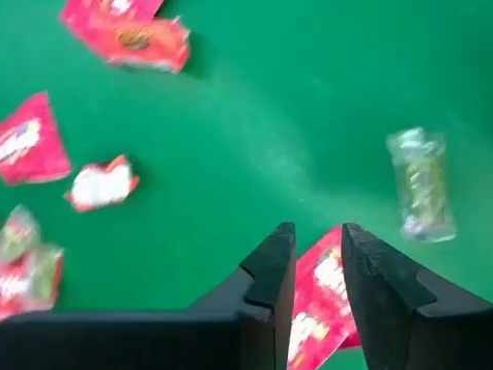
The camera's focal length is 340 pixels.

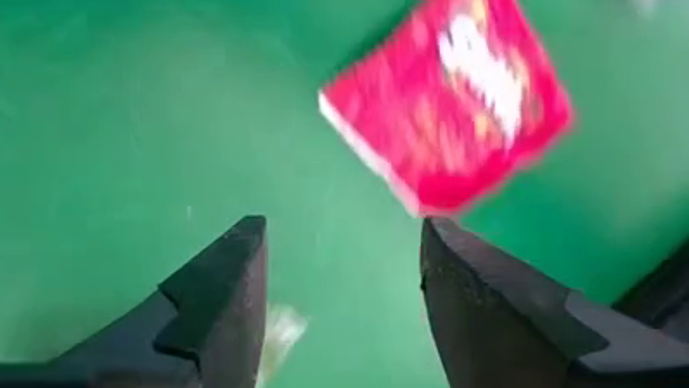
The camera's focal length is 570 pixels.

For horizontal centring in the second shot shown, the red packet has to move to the left.
